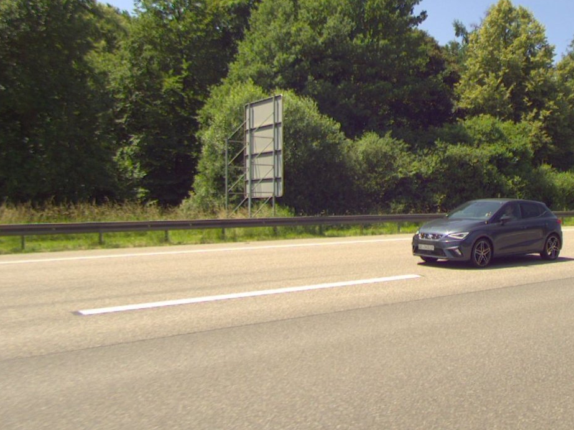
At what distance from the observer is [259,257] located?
1503cm

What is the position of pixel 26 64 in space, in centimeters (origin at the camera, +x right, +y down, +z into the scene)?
(-1299, -741, 3338)

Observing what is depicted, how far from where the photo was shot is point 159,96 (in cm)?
4620

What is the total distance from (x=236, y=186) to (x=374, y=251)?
499 inches

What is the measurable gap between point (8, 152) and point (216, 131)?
9669 mm

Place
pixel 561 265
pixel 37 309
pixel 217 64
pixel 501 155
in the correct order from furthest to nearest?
pixel 217 64, pixel 501 155, pixel 561 265, pixel 37 309

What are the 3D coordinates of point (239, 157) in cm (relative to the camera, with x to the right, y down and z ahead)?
(-209, -254, 2882)

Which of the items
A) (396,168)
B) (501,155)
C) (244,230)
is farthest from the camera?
(501,155)

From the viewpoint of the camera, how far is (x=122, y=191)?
35.0 meters

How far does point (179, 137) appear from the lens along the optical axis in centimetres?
4029

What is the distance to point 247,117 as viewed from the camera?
82.9 ft

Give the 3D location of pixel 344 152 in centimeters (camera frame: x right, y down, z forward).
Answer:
(274, -284, 2889)

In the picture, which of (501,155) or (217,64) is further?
(217,64)

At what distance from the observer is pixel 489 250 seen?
1274 centimetres

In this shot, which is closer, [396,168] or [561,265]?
[561,265]

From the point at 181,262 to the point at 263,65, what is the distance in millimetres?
21606

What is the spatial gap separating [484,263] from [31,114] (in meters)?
27.3

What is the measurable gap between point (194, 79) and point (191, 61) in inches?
263

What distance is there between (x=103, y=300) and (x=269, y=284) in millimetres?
2599

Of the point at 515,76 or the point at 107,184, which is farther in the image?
the point at 515,76

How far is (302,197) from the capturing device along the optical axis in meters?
29.8

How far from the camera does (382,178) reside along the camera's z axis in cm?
3094

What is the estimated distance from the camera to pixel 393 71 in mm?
40958
